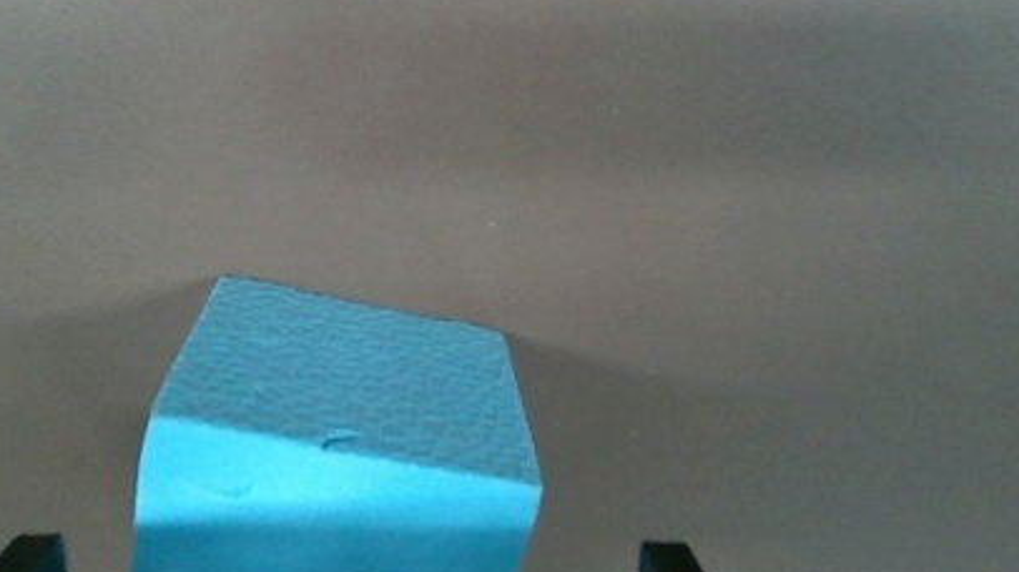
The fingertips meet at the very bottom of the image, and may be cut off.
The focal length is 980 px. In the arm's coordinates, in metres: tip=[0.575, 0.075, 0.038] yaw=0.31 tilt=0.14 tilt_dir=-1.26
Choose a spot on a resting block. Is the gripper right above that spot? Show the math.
Resting block: at (337, 500)
Going straight down, the gripper lands at: (361, 563)
Offset right in the picture ≈ -0.002 m
Offset up in the picture ≈ 0.022 m
Picture right, in the arm's axes = (cos(yaw), sin(yaw)) = (cos(0.31), sin(0.31)) = (0.952, 0.305)
Picture up, in the arm's axes = (-sin(yaw), cos(yaw)) = (-0.305, 0.952)
Move = offset right × picture right + offset up × picture up = -0.002 × (0.952, 0.305) + 0.022 × (-0.305, 0.952) = (-0.009, 0.020) m
New position = tip + move = (0.575, 0.075) + (-0.009, 0.020) = (0.566, 0.095) m
Length of the move = √((-0.009)² + 0.020²) = 0.022 m
Lined up (within 0.02 m)? 0.022 ≥ 0.02, so no
